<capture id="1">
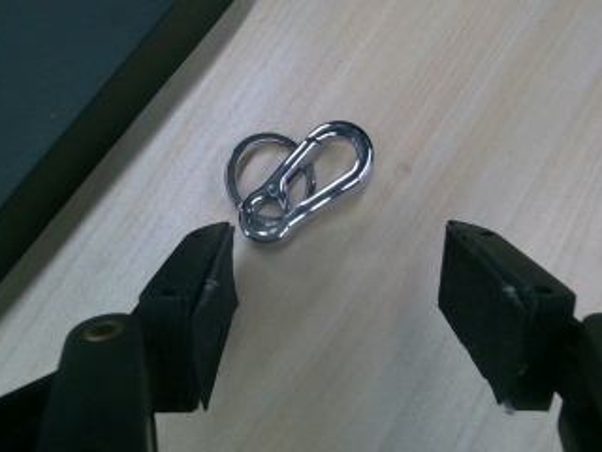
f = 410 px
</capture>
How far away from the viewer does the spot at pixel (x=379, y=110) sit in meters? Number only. 0.144
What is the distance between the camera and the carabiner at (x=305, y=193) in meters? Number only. 0.135
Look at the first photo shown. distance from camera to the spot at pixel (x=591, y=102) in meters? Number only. 0.156
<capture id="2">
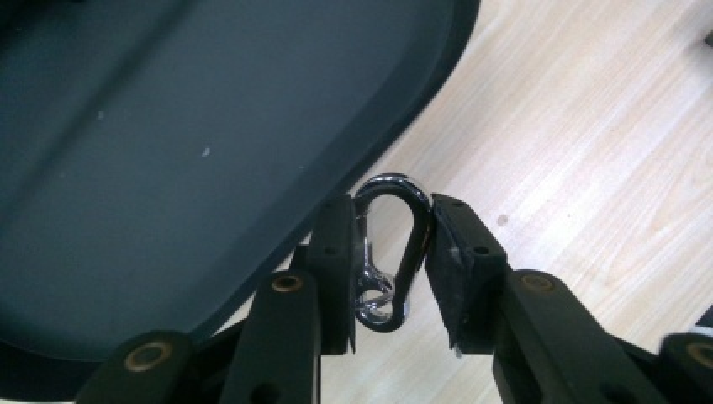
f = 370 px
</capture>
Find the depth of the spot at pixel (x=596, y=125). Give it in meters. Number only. 0.207
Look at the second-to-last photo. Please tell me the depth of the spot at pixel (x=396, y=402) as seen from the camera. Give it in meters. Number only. 0.136
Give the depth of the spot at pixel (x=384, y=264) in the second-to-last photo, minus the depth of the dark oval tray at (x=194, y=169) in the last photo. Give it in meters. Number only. -0.035
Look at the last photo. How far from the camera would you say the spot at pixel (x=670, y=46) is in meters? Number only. 0.208
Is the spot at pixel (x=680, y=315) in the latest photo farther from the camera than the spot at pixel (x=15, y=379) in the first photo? Yep.
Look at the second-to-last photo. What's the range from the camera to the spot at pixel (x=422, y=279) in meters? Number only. 0.140
